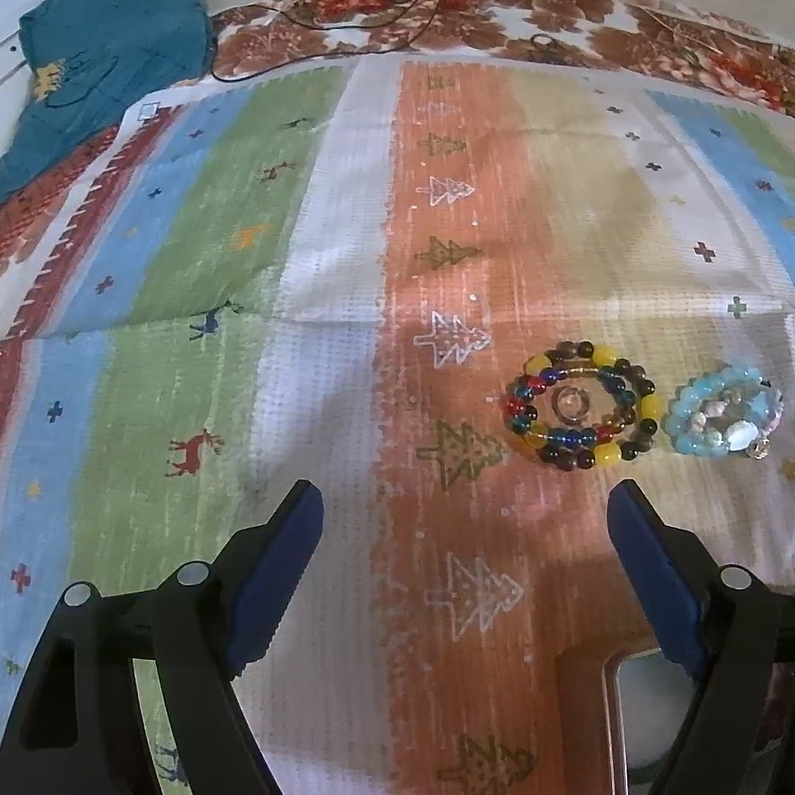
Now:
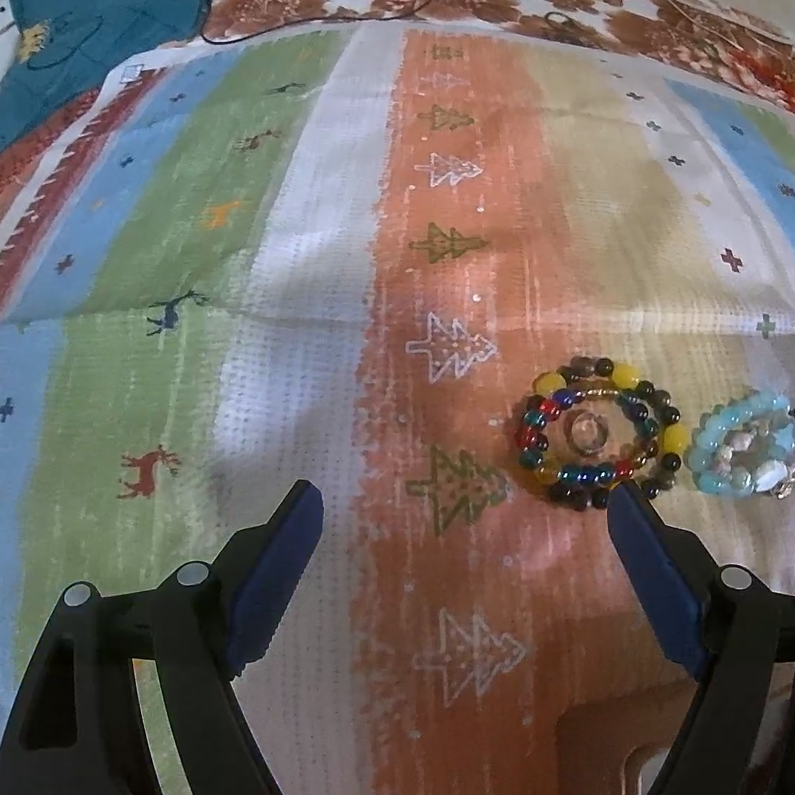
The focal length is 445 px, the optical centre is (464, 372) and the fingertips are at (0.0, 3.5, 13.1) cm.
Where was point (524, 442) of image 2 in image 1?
[514, 411]
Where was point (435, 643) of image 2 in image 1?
[443, 582]
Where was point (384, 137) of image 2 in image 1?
[388, 164]
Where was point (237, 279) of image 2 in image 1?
[268, 290]
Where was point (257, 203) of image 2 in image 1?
[280, 226]
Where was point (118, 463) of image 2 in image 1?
[166, 447]
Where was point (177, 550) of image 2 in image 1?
[219, 517]
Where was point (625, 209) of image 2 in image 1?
[602, 216]
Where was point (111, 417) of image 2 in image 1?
[159, 410]
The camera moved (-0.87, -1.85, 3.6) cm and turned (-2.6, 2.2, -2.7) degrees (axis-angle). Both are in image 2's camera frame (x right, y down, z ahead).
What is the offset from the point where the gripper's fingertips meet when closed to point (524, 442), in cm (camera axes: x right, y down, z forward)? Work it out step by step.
In image 1: (514, 411)
Lens distortion: small
Without the rotation = (514, 411) rotated by (2.6, -2.2, 2.7) degrees = (495, 393)
Disparity in y = 393 - 442 = -49 px
Pixels from centre = 393 - 372 = 21 px
Depth = (focal length * move down - pixels from centre * move ahead) / disparity = (445 * (-1.85) - 21 * 3.6) / (-49) = (-823.25 - 75.6) / (-49) = -898.85 / (-49) = 18.3 cm
Right of the camera = (x - centre x) * depth / focal length = (524 - 464) * 18.3 / 445 = 2.5 cm
Down from the camera = (y - centre y) * depth / focal length = (442 - 372) * 18.3 / 445 = 2.9 cm
Offset = (right, down, depth) - fingertips = (2.5, 2.9, 18.3) - (0.0, 3.5, 13.1) = (2.5, -0.6, 5.2) cm
Is that point where the fingertips would close? no
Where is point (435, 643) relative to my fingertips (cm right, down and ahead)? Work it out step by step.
In image 1: (443, 582)
Lens distortion: too large to triangulate
Depth by eye ~ 14.0 cm
Right of the camera ~ -1.1 cm
Down from the camera ~ 9.8 cm
Offset = (right, down, depth) - fingertips = (-1.1, 9.8, 14.0) - (0.0, 3.5, 13.1) = (-1.1, 6.3, 0.9) cm
Is that point where the fingertips would close? no
